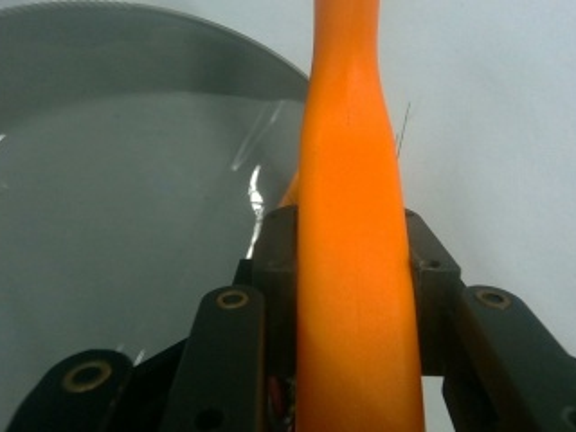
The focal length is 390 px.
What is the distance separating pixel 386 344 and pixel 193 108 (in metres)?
0.139

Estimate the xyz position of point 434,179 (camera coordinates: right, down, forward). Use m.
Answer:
(0.061, -0.015, 0.160)

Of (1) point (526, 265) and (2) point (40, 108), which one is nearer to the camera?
(1) point (526, 265)

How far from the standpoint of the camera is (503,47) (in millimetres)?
190

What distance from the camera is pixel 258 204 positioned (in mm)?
156

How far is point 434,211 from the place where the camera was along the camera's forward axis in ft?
0.506

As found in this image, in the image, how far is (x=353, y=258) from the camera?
0.077 m

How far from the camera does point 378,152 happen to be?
0.088 m

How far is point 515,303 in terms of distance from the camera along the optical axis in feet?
0.225

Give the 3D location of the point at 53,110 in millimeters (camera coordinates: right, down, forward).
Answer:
(-102, -46, 173)

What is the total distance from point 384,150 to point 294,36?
0.126m

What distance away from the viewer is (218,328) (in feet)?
0.210

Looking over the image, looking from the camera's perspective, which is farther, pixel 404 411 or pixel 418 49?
pixel 418 49

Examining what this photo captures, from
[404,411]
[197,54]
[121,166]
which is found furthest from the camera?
[197,54]

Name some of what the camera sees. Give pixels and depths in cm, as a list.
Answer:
- pan (103, 224): 15.2 cm
- orange handle (351, 224): 8.1 cm

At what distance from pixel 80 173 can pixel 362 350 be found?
0.140m

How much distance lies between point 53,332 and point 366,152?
0.403 ft

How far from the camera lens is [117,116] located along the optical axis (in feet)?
0.564
